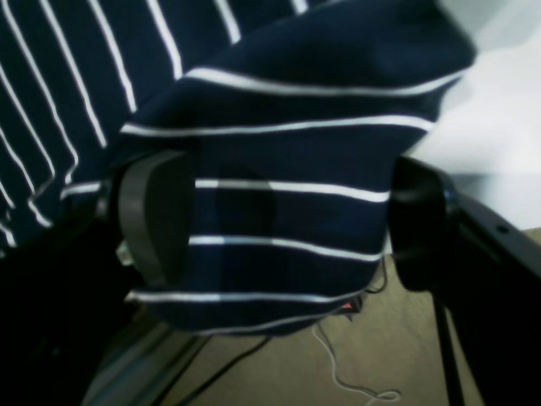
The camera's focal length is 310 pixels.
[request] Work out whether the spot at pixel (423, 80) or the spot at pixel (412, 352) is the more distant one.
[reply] The spot at pixel (412, 352) is more distant.
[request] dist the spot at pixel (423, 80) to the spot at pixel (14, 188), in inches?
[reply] Just about 9.1 inches.
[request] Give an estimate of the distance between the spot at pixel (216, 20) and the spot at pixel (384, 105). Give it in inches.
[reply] I'd say 2.8 inches.
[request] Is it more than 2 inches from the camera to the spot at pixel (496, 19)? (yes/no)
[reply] yes
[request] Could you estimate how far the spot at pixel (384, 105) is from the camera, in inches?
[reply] 3.4 inches from the camera.
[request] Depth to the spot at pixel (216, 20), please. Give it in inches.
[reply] It's roughly 4.4 inches from the lens.
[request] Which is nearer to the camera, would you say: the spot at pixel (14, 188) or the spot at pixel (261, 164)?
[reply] The spot at pixel (261, 164).
